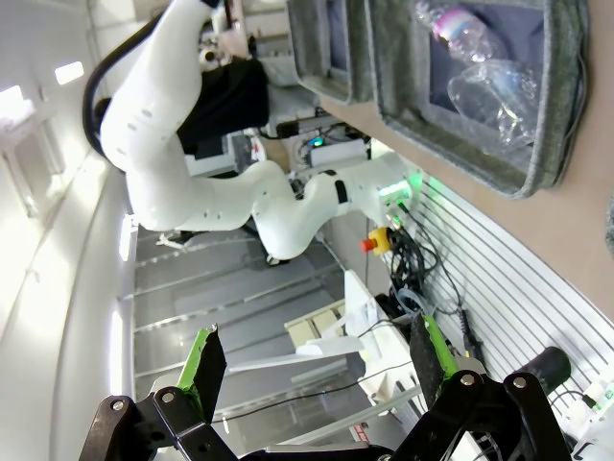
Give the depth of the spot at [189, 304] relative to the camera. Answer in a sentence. Relative to the camera, the spot at [189, 304] sits at a depth of 3.650 metres.
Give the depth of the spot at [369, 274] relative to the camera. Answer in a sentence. Relative to the camera, the spot at [369, 274] sits at a depth of 3.330 metres.
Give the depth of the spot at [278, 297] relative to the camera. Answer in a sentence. Relative to the camera, the spot at [278, 297] sits at a depth of 3.768 metres.
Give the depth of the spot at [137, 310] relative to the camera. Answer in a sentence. Relative to the camera, the spot at [137, 310] sits at a depth of 3.543 metres.
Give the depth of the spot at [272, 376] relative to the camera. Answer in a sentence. Relative to the camera, the spot at [272, 376] sits at a depth of 3.071 metres.
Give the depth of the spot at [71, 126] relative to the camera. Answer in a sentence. Relative to the camera, the spot at [71, 126] sits at a depth of 3.081 metres.
